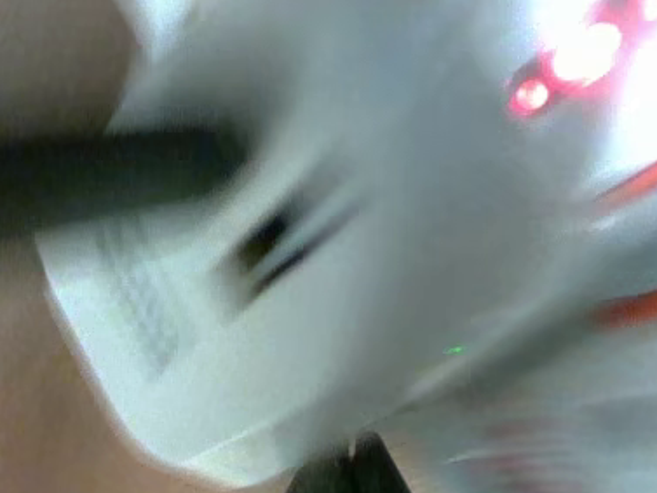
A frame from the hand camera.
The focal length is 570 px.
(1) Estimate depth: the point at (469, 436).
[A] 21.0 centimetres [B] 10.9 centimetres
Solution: B
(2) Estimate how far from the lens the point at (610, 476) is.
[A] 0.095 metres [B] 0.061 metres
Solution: A
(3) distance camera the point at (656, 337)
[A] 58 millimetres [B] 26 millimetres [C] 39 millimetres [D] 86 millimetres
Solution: D
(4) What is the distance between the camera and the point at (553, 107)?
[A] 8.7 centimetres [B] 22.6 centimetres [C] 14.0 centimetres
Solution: A
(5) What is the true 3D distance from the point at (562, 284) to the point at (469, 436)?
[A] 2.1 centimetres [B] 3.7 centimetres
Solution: B
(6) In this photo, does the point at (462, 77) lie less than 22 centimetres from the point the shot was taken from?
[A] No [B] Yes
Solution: B
